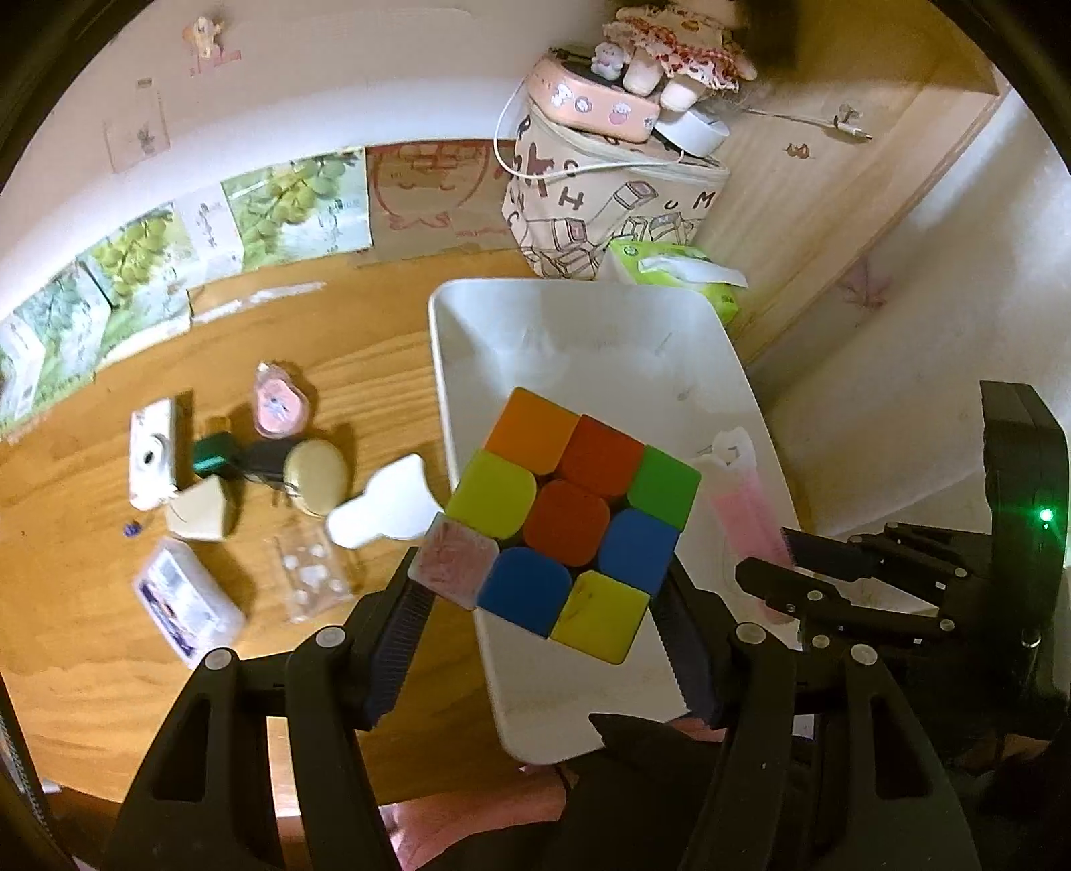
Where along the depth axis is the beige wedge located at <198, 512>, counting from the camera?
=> 22.6 cm
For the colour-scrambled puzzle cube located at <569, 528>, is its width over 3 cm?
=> Yep
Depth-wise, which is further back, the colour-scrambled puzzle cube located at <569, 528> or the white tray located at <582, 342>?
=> The white tray
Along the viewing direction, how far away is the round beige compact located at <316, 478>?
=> 25.1 cm
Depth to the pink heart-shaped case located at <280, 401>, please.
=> 28.1 cm
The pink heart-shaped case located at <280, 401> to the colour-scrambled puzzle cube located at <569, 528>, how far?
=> 28.9 cm
